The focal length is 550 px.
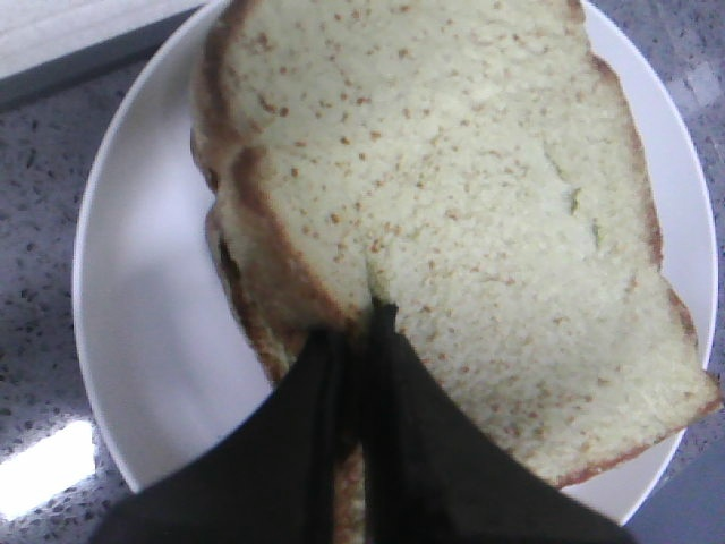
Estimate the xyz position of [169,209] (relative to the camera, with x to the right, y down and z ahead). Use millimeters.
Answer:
(-50, -10, 143)

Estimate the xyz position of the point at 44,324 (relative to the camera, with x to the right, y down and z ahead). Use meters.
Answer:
(-0.081, 0.020, 0.141)

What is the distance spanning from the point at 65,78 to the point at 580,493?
0.188 meters

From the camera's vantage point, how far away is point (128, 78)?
0.484 feet

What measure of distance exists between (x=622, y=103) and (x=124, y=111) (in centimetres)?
12.2

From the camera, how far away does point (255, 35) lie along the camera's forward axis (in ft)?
0.382

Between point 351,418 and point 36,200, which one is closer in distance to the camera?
point 351,418

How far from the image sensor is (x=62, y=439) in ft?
0.466

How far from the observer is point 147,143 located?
136 mm

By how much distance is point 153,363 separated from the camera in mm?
141

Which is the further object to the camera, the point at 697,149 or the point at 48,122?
the point at 697,149

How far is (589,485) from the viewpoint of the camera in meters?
0.173

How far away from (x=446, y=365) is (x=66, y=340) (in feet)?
0.315

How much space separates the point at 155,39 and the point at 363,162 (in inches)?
2.68

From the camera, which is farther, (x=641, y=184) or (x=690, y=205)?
(x=690, y=205)

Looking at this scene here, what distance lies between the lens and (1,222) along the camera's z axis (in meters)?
0.139

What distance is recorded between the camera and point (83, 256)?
0.125 meters

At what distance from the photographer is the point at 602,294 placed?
14.1cm

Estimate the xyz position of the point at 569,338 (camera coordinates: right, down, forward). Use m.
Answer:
(0.051, 0.023, 0.139)

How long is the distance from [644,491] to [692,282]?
66 mm

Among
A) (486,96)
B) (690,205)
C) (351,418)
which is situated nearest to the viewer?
(351,418)

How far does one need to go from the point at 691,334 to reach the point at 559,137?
0.213 ft

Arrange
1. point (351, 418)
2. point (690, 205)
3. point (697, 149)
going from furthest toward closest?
point (697, 149) > point (690, 205) > point (351, 418)
